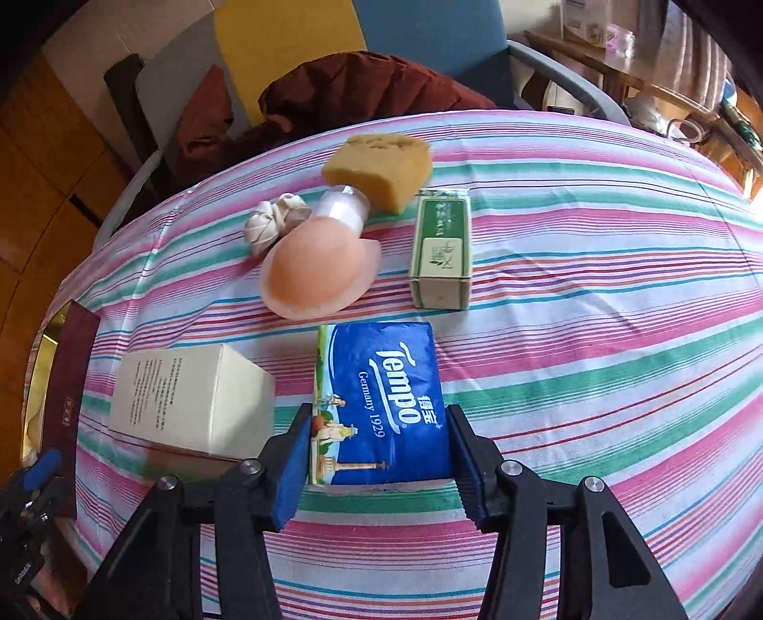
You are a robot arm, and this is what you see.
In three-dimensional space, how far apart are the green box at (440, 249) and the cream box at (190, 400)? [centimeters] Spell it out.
Fourteen centimetres.
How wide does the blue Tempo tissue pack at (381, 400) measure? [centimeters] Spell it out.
Five centimetres.
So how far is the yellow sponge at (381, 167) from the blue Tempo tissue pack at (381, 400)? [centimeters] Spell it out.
Fifteen centimetres.
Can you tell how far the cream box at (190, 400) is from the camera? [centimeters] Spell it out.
Eleven centimetres.
